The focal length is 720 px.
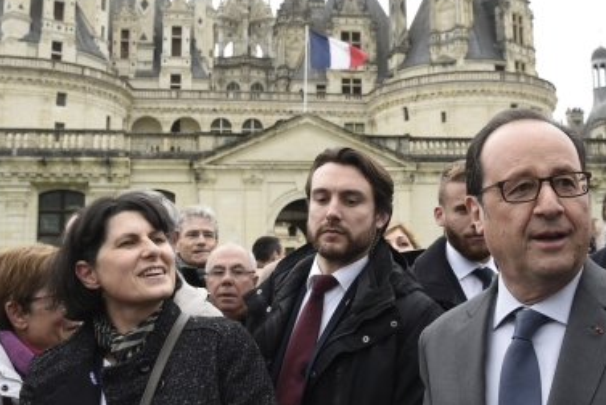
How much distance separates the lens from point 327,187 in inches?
136

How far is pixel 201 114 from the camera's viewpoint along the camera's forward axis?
42635 millimetres

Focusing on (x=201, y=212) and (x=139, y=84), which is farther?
(x=139, y=84)

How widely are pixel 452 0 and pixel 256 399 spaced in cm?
3904

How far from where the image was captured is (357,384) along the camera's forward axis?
3.05 m

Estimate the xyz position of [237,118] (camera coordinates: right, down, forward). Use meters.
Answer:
(-3.95, -5.07, 42.86)

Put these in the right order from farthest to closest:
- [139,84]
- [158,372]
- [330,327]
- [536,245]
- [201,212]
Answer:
[139,84], [201,212], [330,327], [158,372], [536,245]

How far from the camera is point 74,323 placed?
146 inches

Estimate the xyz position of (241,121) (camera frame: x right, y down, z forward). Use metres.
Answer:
(-3.67, -4.89, 42.96)

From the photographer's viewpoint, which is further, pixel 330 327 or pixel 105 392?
pixel 330 327

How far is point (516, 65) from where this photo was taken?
39335 millimetres

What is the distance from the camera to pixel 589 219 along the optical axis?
228cm

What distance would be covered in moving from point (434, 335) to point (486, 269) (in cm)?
238

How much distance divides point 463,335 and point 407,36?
42248 mm

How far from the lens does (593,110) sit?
65069 millimetres

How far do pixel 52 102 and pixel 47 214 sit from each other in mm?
11473

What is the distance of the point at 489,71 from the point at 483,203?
117 feet

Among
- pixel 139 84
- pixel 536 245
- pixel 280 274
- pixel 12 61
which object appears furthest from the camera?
pixel 139 84

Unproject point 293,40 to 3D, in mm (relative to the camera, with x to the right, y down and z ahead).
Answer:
(-688, -11545, 50850)

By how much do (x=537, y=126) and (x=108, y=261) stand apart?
1.73 m

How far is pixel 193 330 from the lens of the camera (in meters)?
2.82

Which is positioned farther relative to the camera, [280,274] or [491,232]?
[280,274]

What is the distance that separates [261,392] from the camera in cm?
275
